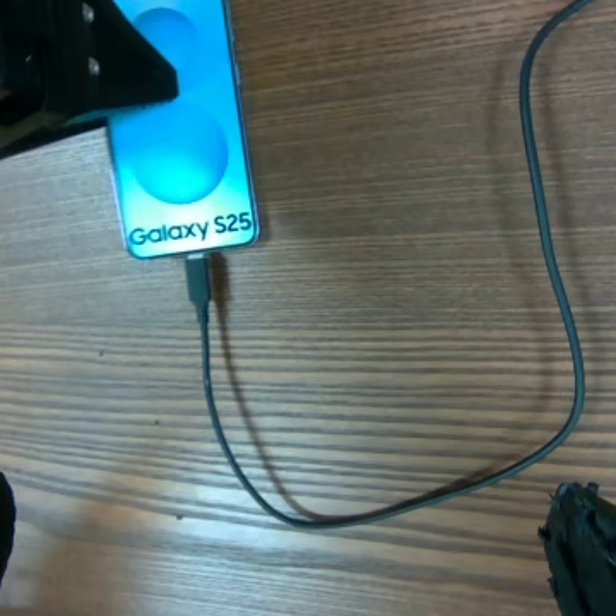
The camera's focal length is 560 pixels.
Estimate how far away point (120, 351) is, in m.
0.331
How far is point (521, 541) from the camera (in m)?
0.274
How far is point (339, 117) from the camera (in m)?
0.267
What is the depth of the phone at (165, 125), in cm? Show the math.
Real size ~ 7.0 cm
Edges: (110, 133), (241, 115)
Apparent size = sqrt((241 - 110)**2 + (133 - 115)**2) = 132 px
Distance from the camera = focal length * real size / apparent size = 560 * 7.0 / 132 = 29.7 cm
